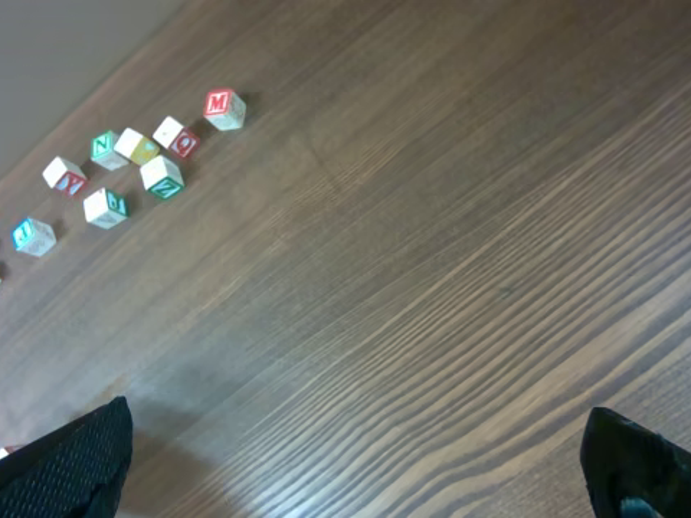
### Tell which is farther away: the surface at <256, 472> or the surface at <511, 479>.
surface at <256, 472>

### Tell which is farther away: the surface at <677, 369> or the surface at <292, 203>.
surface at <292, 203>

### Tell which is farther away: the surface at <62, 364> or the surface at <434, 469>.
surface at <62, 364>

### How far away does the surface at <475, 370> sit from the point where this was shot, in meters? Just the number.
0.358

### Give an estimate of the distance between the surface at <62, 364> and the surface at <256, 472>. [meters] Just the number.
0.258

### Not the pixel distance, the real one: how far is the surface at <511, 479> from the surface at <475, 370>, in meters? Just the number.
0.079

